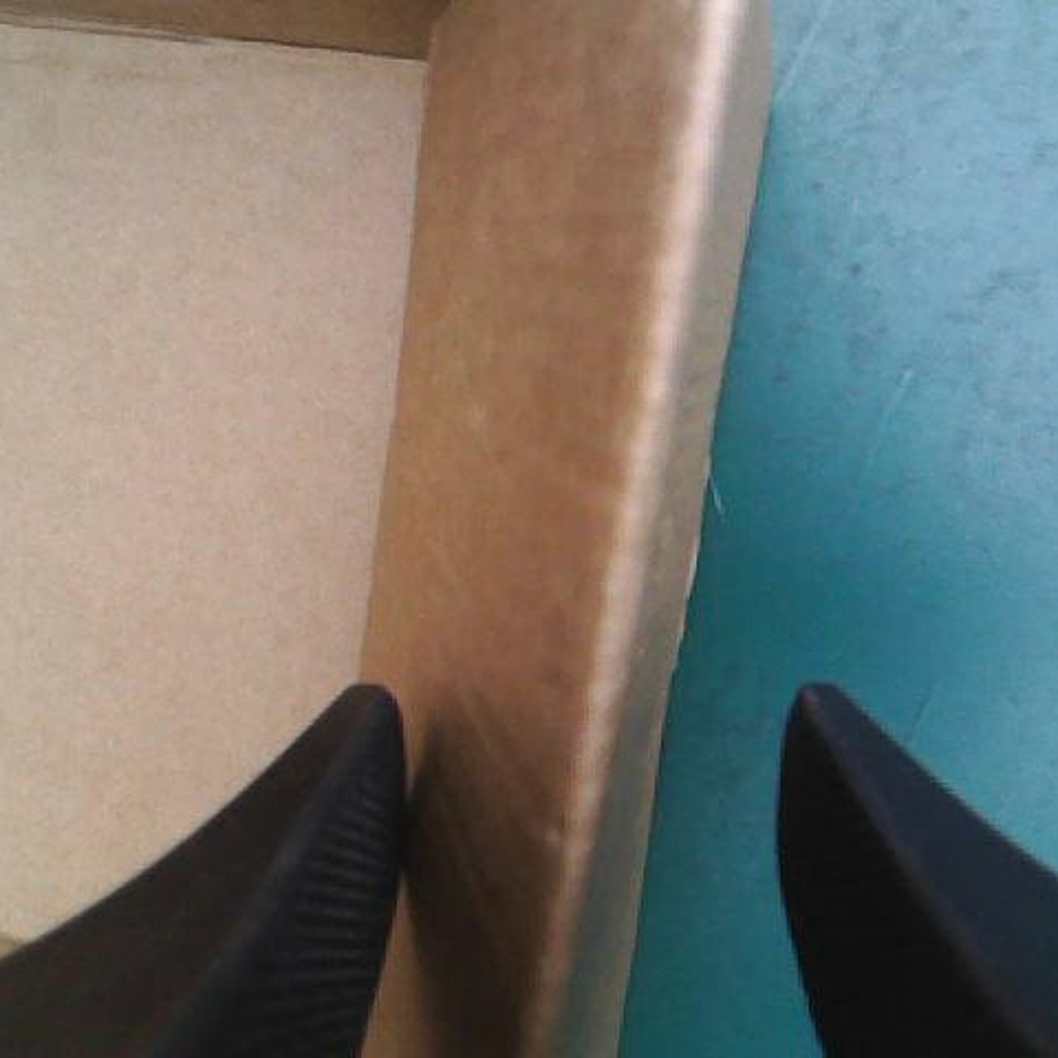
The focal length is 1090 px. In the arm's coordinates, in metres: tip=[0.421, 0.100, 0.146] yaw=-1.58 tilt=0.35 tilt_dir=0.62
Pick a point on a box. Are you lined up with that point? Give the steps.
Box: pixel (300, 340)
Where the gripper would land: (662, 637)
Offset right in the image ≈ -0.066 m
Offset up in the image ≈ 0.049 m
Image right, in the arm's axes = (cos(yaw), sin(yaw)) = (cos(-1.58), sin(-1.58)) = (-0.009, -1.000)
Image up, in the arm's axes = (-sin(yaw), cos(yaw)) = (1.000, -0.009)
Move = offset right × image right + offset up × image up = -0.066 × (-0.009, -1.000) + 0.049 × (1.000, -0.009) = (0.050, 0.066) m
New position = tip + move = (0.421, 0.100) + (0.050, 0.066) = (0.471, 0.166) m
Distance to move = √(0.050² + 0.066²) = 0.083 m
Lined up (within 0.02 m)? 0.083 ≥ 0.02, so no
